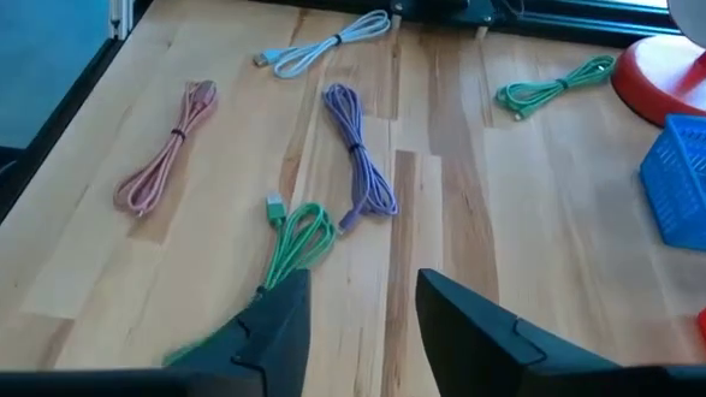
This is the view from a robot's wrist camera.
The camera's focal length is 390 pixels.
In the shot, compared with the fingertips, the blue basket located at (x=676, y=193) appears higher.
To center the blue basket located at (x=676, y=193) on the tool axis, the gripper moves 279mm to the right and 40mm down.
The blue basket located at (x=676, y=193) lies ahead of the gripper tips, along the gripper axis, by 216mm.
